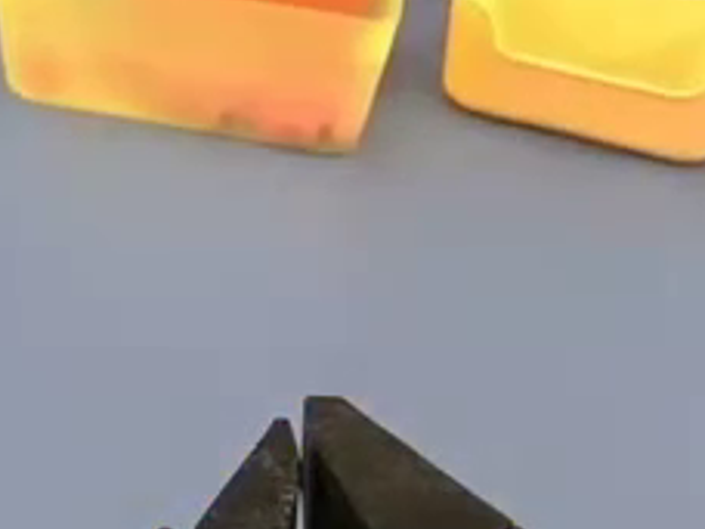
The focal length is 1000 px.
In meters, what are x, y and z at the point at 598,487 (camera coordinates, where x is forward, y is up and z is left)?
(0.315, -0.067, -0.071)

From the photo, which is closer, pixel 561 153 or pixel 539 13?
pixel 561 153

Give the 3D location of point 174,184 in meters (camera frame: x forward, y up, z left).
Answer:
(0.418, 0.034, 0.076)

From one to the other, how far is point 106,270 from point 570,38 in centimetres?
33.6

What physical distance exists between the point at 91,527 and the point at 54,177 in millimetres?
190

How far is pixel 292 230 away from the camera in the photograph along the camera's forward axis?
40.5 centimetres

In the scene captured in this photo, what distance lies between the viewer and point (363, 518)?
0.078m

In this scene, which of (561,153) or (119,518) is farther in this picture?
(561,153)

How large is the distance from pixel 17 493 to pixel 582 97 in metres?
0.349

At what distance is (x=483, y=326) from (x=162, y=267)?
0.390ft

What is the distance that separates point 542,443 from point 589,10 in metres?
0.328

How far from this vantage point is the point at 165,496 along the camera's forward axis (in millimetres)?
271

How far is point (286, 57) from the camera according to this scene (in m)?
0.434

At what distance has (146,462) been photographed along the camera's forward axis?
0.280 m

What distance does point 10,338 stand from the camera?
0.312m

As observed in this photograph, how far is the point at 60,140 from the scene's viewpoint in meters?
0.431

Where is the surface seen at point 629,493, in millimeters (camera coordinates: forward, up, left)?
(315, -68, -80)

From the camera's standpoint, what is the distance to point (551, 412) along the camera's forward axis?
0.341 m

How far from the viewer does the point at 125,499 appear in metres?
0.267

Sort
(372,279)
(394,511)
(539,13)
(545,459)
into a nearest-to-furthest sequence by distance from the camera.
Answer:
1. (394,511)
2. (545,459)
3. (372,279)
4. (539,13)

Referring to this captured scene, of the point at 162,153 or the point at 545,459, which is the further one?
the point at 162,153

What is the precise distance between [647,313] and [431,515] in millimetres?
344

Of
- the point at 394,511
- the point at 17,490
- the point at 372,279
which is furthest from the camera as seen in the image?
the point at 372,279
